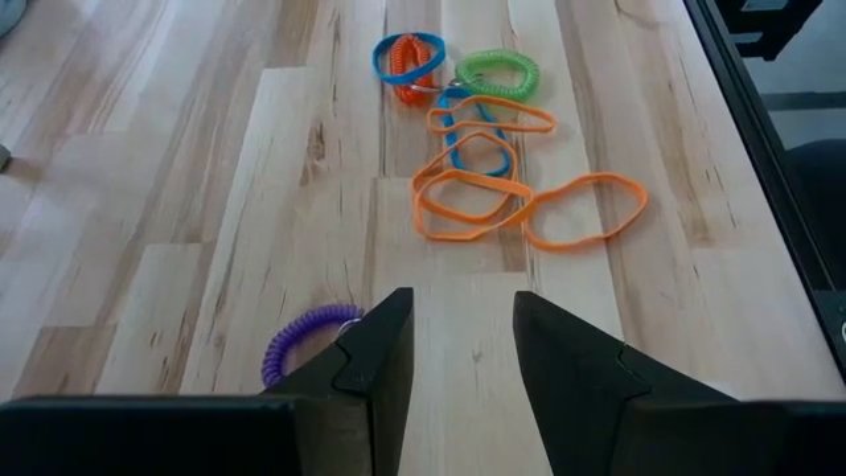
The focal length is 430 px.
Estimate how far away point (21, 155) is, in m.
0.29
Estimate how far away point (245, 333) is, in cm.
22.3
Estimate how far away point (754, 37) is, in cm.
49.8
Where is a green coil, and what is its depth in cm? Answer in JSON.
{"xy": [495, 58], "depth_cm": 29.5}
